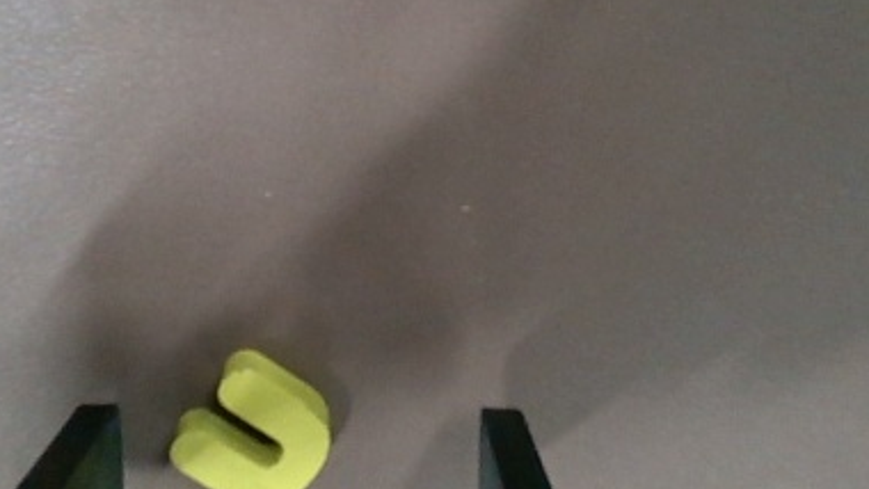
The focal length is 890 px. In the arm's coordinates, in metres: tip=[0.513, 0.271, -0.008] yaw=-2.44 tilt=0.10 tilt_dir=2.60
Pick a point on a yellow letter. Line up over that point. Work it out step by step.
Yellow letter: at (259, 476)
Going straight down, the gripper lands at: (306, 448)
Offset right in the image ≈ -0.008 m
Offset up in the image ≈ -0.001 m
Image right, in the arm's axes = (cos(yaw), sin(yaw)) = (cos(-2.44), sin(-2.44)) = (-0.764, -0.645)
Image up, in the arm's axes = (-sin(yaw), cos(yaw)) = (0.645, -0.764)
Move = offset right × image right + offset up × image up = -0.008 × (-0.764, -0.645) + (-0.001) × (0.645, -0.764) = (0.005, 0.006) m
Goal = tip + move = (0.513, 0.271) + (0.005, 0.006) = (0.518, 0.277) m
Distance to move = √(0.005² + 0.006²) = 0.008 m
Lined up to begin with (within 0.02 m)? 0.008 < 0.02, so yes
